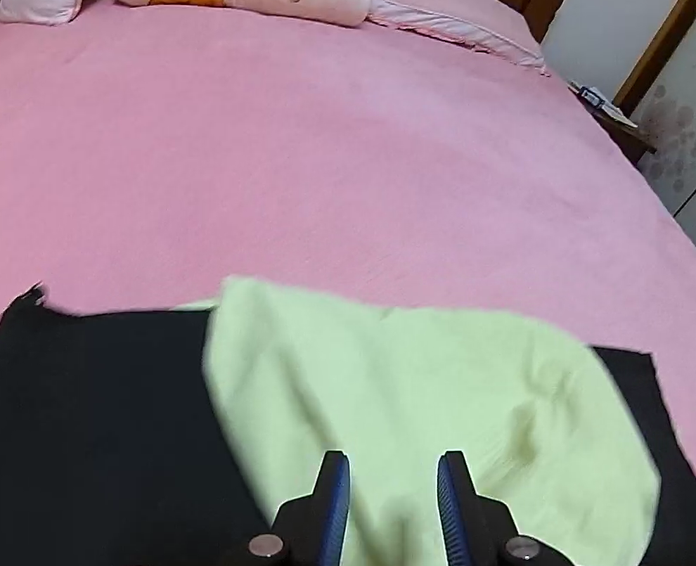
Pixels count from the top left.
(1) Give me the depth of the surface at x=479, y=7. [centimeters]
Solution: roughly 115.0 cm
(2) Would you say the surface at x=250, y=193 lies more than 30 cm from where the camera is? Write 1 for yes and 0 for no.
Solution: 1
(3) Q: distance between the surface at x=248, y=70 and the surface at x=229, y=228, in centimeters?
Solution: roughly 37.0 cm
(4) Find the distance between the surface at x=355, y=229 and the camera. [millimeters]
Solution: roughly 380 mm
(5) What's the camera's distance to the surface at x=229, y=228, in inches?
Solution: roughly 13.3 in
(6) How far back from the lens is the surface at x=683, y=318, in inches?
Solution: roughly 18.4 in
